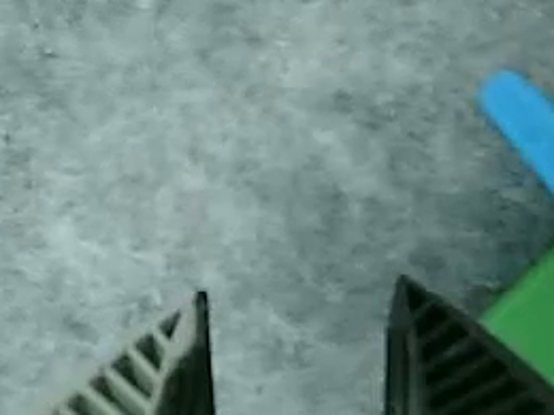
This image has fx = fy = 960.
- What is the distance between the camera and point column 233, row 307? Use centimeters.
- About 17.1 centimeters
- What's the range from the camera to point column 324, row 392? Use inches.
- About 6.7 inches
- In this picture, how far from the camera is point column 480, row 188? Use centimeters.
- About 17.1 centimeters
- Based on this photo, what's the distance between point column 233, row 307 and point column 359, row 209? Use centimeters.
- About 2.8 centimeters
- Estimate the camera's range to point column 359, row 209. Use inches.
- About 6.7 inches
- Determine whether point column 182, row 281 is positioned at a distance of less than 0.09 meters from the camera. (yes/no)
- No
